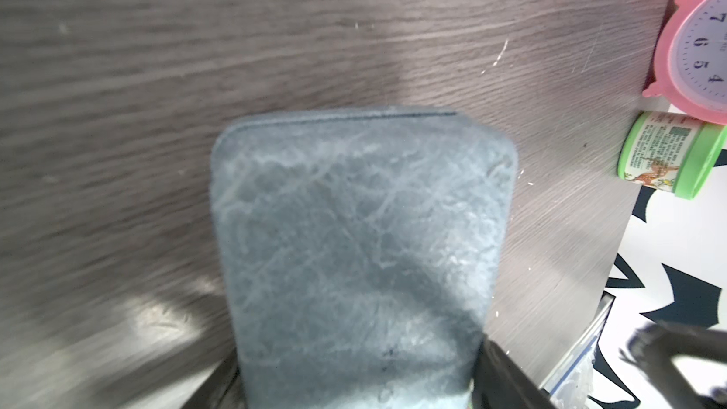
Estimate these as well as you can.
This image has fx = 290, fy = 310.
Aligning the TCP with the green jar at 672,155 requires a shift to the right.
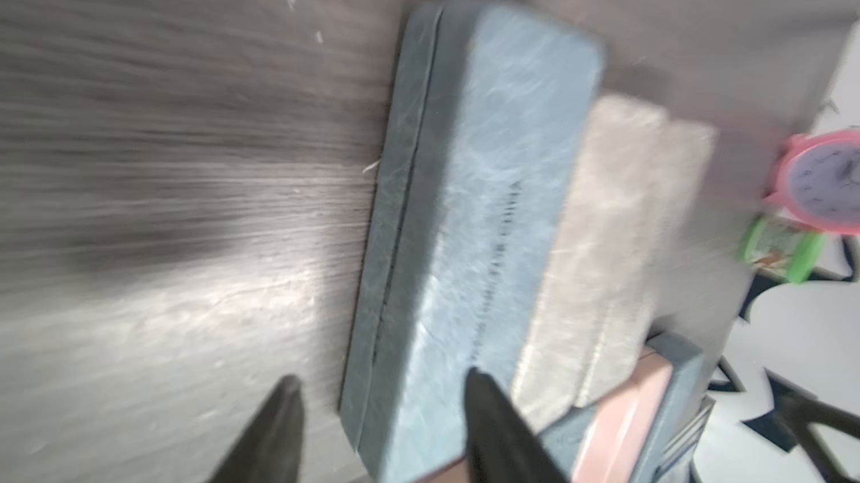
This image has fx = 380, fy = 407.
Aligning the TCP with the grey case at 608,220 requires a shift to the right.
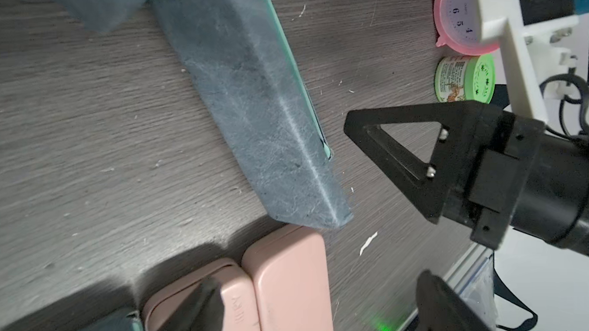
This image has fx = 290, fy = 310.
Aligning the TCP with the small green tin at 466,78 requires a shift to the right.
